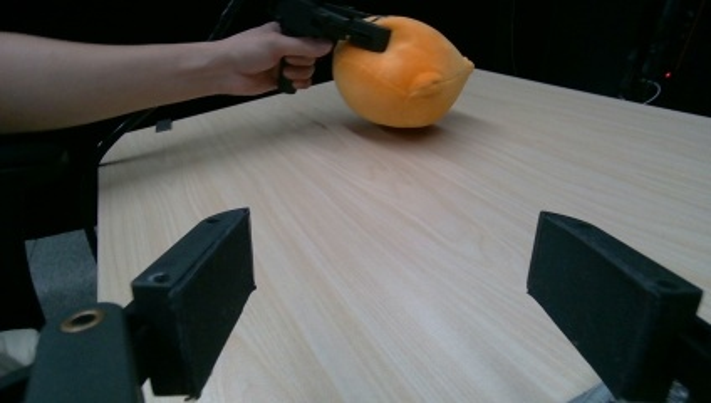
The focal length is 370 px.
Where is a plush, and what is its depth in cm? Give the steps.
Pixel: (401, 83)
Endpoints: (358, 113), (437, 30)
Apparent span = √((437 - 358)² + (113 - 30)²) = 115 px
Real span ≈ 11.5 cm
Depth = focal length · real span / apparent span = 370 · 11.5 / 115 = 37.0 cm
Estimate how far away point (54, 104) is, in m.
0.344
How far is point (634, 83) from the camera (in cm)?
149.5
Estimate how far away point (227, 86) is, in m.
0.409
